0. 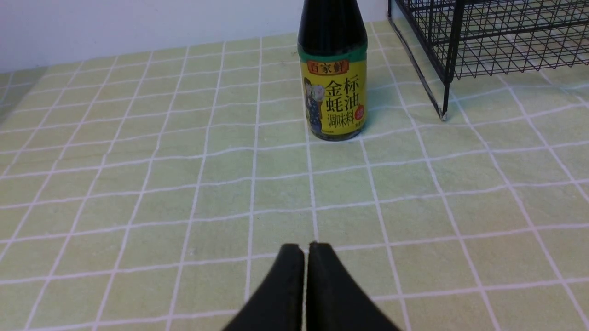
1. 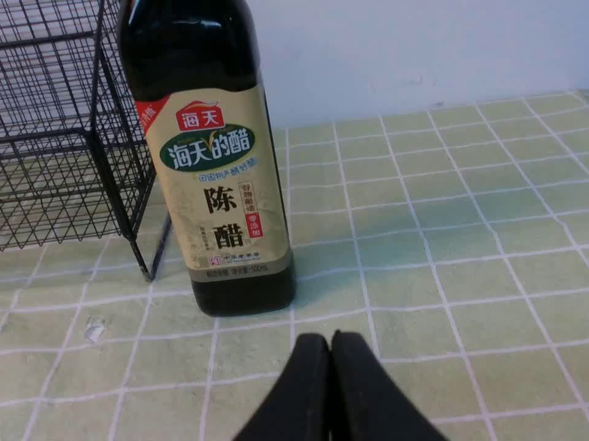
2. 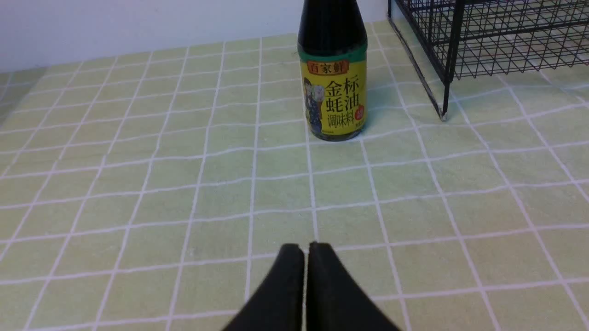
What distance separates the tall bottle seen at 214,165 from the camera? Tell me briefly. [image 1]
Roughly 285 millimetres from the viewpoint.
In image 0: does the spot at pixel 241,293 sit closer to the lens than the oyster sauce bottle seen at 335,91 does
yep
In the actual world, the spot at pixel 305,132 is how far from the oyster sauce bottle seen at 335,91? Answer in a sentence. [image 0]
It's about 62 millimetres.
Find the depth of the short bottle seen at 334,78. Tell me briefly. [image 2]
Estimated at 328 millimetres.
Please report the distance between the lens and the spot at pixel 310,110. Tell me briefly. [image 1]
Roughly 580 millimetres.
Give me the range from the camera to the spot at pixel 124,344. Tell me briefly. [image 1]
Close to 347 millimetres.
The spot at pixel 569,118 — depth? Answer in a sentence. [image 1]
Its depth is about 528 millimetres.
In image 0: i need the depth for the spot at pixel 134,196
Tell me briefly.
Maybe 348 millimetres.
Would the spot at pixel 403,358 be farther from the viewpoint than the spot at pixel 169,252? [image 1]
nope
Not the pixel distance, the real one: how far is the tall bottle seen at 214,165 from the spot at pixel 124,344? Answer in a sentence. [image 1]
That's roughly 138 millimetres.
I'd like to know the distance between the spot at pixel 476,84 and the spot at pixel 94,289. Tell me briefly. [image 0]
Estimated: 376 millimetres.
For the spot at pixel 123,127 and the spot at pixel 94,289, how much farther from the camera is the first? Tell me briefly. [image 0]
Something like 142 millimetres.
